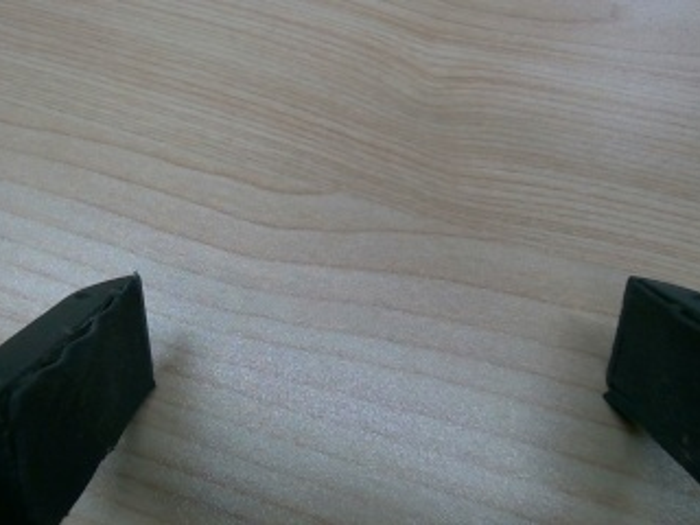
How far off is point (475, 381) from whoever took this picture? 3.8 inches
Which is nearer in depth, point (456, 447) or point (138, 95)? Point (456, 447)
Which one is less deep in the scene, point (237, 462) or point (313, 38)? Point (237, 462)
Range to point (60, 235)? 4.3 inches
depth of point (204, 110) 5.1 inches
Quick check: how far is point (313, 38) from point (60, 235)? 3.5 inches
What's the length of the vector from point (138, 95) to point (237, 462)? 4.0 inches
